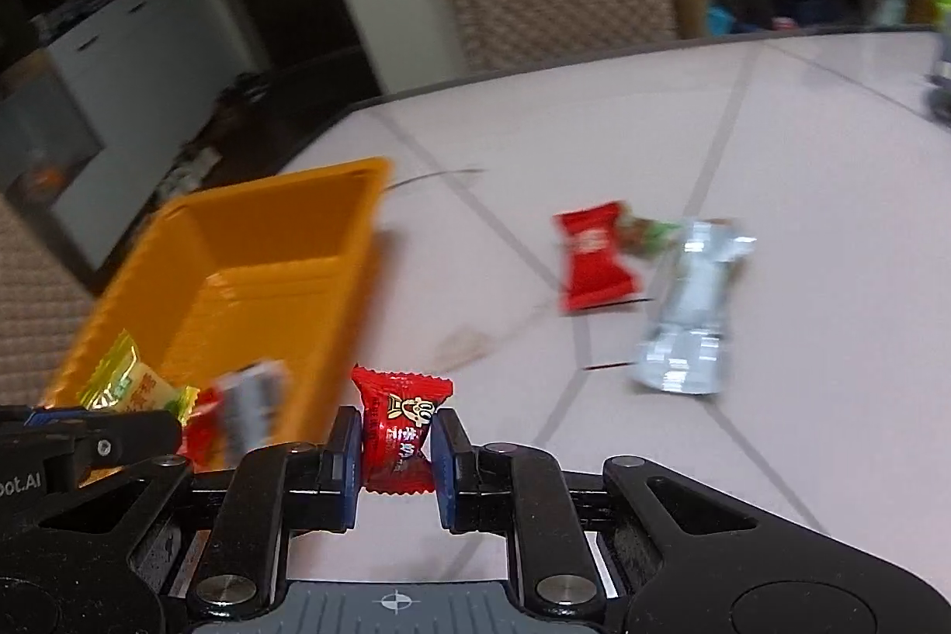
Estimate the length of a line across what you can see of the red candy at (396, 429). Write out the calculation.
Physical span ≈ 3.2 cm
Opposite edges: (389, 495), (403, 371)
Apparent span = √((403 - 389)² + (495 - 371)²) = 125 px
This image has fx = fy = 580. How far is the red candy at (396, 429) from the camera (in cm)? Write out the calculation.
Depth = focal length × physical span / apparent span = 580 × 3.2 / 125 = 14.8 cm
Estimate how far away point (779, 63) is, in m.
0.456
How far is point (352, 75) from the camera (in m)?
2.726
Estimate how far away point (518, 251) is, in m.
0.395
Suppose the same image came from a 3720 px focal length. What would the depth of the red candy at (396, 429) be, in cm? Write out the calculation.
Depth = focal length × physical span / apparent span = 3720 × 3.2 / 125 = 95.2 cm
